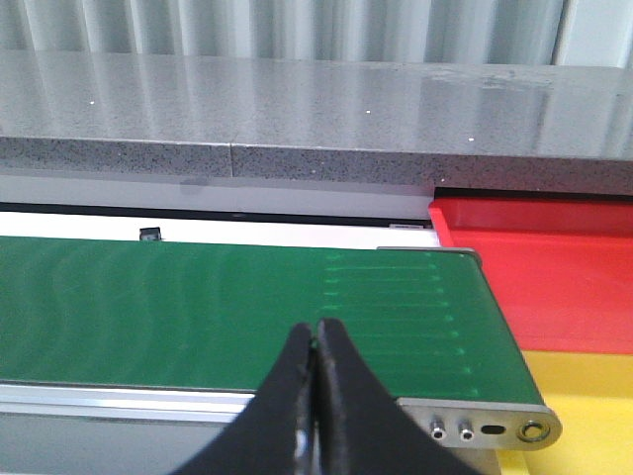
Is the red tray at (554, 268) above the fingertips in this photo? Yes.
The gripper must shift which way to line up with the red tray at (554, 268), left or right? Right.
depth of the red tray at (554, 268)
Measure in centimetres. 48.0 cm.
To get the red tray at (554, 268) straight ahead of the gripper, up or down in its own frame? Down.
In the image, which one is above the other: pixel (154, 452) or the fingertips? The fingertips.
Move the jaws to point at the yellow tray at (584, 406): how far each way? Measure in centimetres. 17.6 cm right and 15.6 cm down.
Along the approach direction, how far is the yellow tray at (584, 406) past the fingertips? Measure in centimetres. 16.7 cm.
